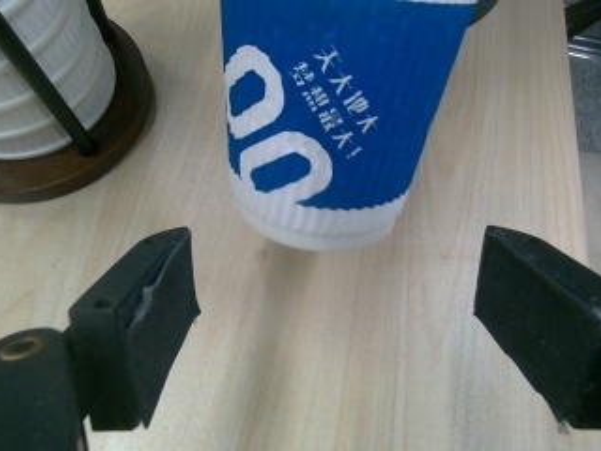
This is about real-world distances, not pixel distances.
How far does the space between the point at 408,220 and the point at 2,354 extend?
16.0 centimetres

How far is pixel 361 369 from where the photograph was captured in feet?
0.53

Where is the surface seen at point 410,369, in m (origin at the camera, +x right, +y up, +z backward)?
(0.044, -0.057, -0.163)

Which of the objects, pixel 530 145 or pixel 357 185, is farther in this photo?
pixel 530 145

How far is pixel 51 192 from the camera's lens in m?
0.17

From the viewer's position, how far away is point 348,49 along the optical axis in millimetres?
81

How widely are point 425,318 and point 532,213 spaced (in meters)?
0.08

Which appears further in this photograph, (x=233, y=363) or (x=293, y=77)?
(x=233, y=363)

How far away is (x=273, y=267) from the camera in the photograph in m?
0.17

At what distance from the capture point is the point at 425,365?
0.536ft

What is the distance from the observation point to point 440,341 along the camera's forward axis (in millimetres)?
168

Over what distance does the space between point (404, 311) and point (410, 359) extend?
2.0 centimetres

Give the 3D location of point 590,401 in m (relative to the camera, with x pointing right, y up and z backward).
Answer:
(0.047, -0.028, -0.066)

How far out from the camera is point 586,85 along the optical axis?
3.485 ft

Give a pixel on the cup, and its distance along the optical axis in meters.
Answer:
(340, 113), 0.089 meters

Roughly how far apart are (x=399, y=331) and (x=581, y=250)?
98mm

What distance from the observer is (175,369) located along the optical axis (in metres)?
0.15
